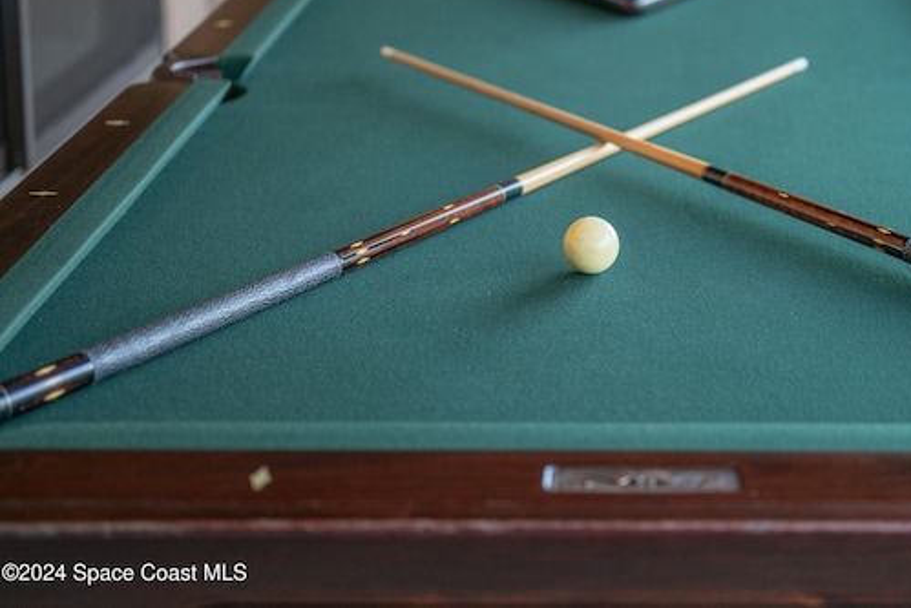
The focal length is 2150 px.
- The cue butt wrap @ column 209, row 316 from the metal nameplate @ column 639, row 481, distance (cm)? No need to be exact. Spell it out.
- forty-seven centimetres
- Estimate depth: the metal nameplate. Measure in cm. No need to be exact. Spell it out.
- one hundred sixty-eight centimetres
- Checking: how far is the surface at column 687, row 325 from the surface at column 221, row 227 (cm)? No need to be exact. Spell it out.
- fifty-four centimetres
